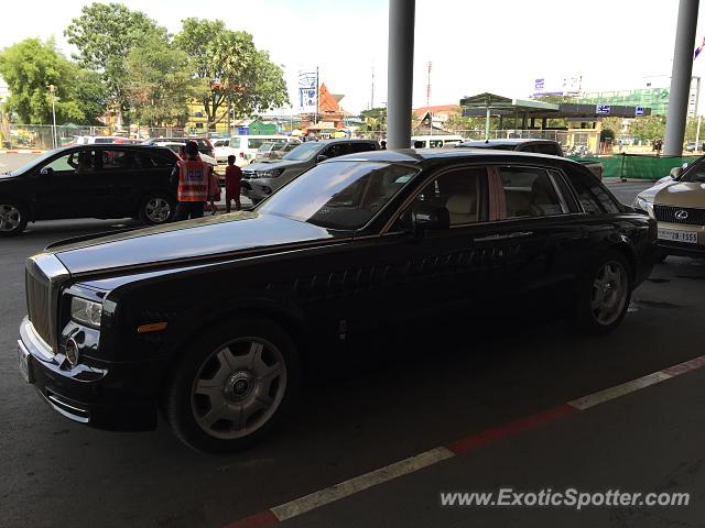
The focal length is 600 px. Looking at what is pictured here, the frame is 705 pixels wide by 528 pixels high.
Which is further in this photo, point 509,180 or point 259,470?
point 509,180

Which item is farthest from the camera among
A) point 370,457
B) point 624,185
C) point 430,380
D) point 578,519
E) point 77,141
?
point 77,141

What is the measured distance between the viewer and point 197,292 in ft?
9.71

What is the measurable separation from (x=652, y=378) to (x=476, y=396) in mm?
1433

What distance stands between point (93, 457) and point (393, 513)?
5.55 feet

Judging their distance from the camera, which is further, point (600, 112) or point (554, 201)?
point (600, 112)

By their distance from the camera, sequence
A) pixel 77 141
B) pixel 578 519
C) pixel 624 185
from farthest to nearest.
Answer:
pixel 77 141 → pixel 624 185 → pixel 578 519

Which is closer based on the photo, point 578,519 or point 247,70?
point 578,519

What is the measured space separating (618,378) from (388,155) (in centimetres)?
239

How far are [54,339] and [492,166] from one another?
3.15 m

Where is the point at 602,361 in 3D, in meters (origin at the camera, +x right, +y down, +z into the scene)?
(1.99, 0.78, 4.76)

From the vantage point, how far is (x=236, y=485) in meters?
2.99

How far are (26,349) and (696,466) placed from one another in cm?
369

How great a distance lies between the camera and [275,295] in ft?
10.5

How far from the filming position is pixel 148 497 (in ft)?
9.48

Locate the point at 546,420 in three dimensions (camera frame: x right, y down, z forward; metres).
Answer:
(1.21, 0.98, 3.72)

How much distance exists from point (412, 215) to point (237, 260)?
124 cm

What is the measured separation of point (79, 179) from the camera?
10.9 metres

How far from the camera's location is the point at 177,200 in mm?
11062

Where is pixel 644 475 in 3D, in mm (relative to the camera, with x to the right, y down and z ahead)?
(1532, 1111, 3117)

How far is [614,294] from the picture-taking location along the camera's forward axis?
5375 mm

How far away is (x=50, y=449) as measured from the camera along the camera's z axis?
3.34 m

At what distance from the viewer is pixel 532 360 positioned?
15.6ft
